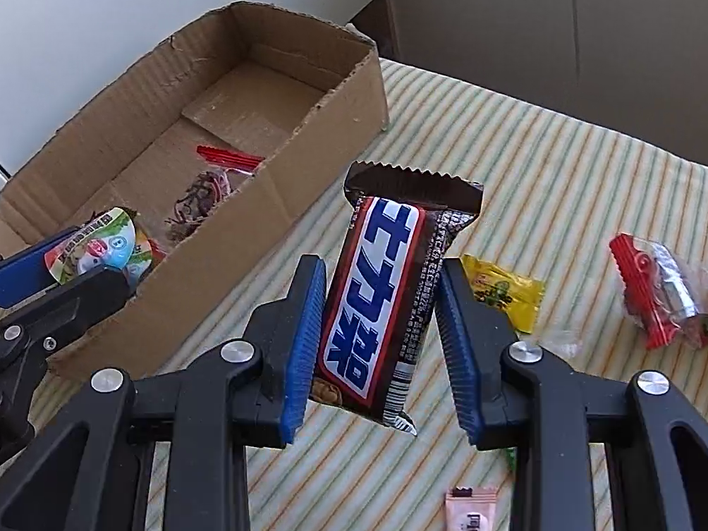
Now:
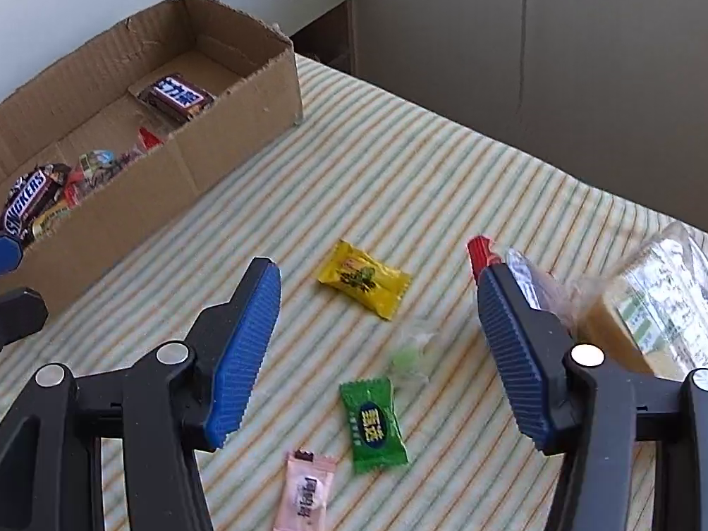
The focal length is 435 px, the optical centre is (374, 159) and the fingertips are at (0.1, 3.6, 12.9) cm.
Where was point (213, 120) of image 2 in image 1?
[306, 141]
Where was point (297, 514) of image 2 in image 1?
out of view
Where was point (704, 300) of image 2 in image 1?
out of view
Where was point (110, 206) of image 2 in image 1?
[197, 254]
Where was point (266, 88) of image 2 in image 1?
[356, 96]
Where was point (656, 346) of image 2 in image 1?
out of view
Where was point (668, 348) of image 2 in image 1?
out of view
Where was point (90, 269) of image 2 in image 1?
[185, 324]
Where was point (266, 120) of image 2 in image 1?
[356, 131]
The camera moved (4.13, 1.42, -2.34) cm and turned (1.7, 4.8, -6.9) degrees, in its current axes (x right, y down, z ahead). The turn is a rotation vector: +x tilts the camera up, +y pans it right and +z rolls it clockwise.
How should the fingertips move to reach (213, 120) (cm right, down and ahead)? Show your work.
Match in image 1: (306, 141)
Lens distortion: too large to triangulate
Depth ≈ 24.3 cm
Right of the camera ≈ -9.5 cm
Down from the camera ≈ -2.3 cm
From the fingertips = (right, down, depth) - fingertips = (-9.5, -2.3, 24.3) - (0.1, 3.6, 12.9) = (-9.6, -5.9, 11.4) cm
Between the fingers? no
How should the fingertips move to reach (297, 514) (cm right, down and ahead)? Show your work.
Match in image 1: out of view, so can't triangulate
Depth ≈ 14.4 cm
Right of the camera ≈ -3.4 cm
Down from the camera ≈ 15.9 cm
From the fingertips = (right, down, depth) - fingertips = (-3.4, 15.9, 14.4) - (0.1, 3.6, 12.9) = (-3.5, 12.3, 1.5) cm
Between the fingers? no
